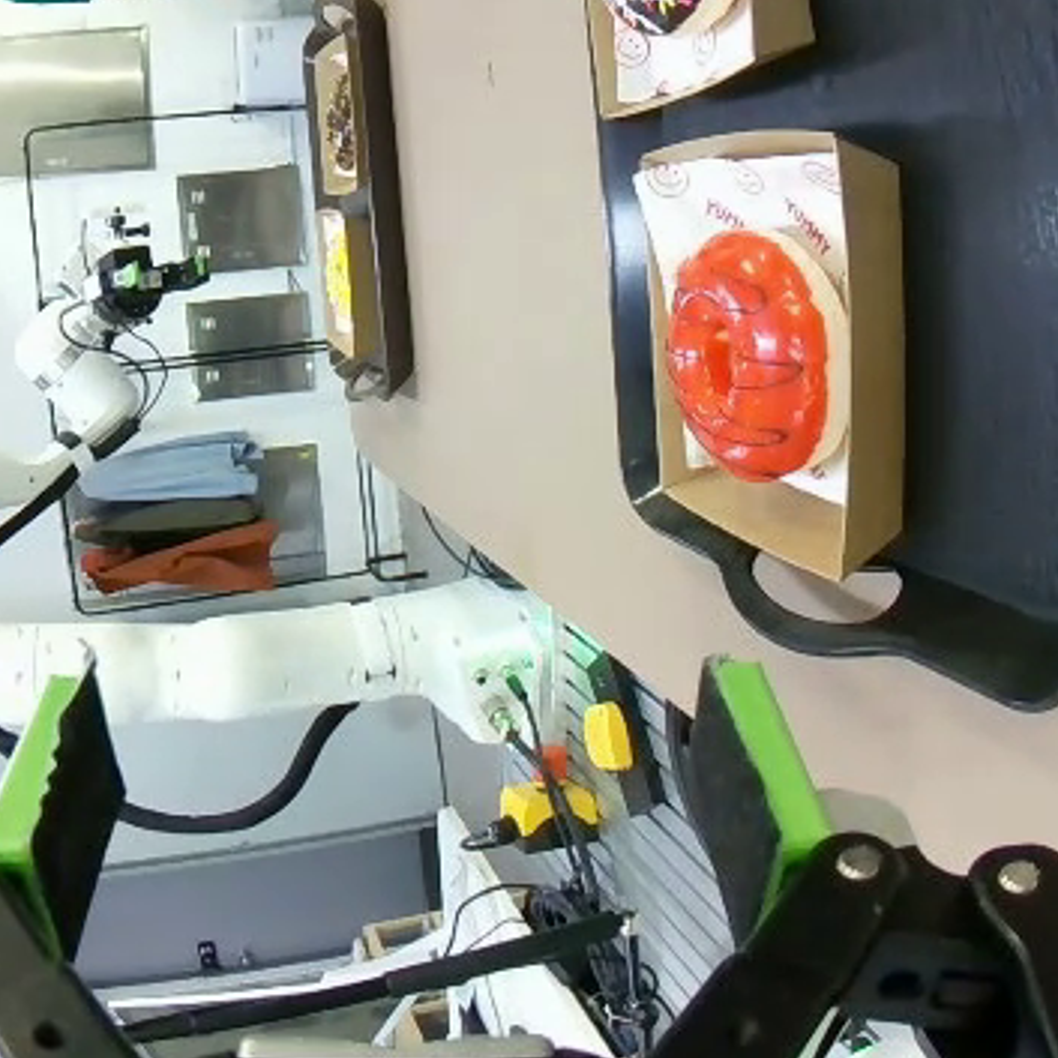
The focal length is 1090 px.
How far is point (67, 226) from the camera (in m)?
4.310
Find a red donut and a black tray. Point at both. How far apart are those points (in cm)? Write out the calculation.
Red donut: at (756, 334), depth ≈ 35.1 cm
Black tray: at (951, 64), depth ≈ 28.8 cm
Difference in the image plane ≈ 9.2 cm
Depth difference = 35.1 − 28.8 = 6.3 cm
Straight-line distance = √(difference in the image plane² + depth difference²) = √(9.2² + 6.3²) = 11.2 cm
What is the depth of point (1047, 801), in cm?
27.6
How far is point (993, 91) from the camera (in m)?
0.273
